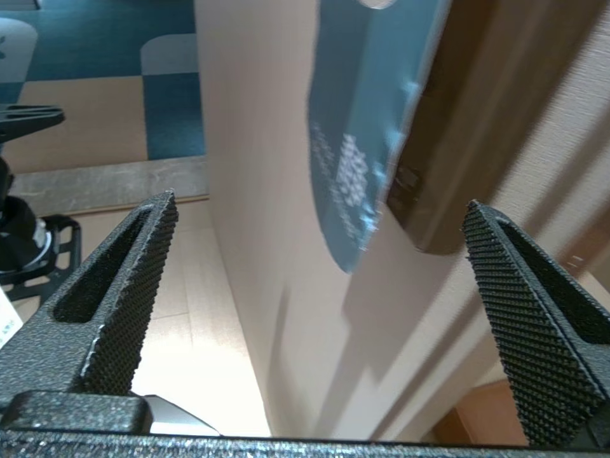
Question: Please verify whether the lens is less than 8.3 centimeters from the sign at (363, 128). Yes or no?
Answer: No

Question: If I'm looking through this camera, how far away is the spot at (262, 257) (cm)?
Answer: 69.7 centimeters

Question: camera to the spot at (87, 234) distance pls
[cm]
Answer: 125.3 centimeters

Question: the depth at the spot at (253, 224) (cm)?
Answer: 71.9 centimeters

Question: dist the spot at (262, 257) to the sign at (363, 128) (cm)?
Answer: 56.2 centimeters

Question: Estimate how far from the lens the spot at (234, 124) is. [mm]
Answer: 724 millimeters

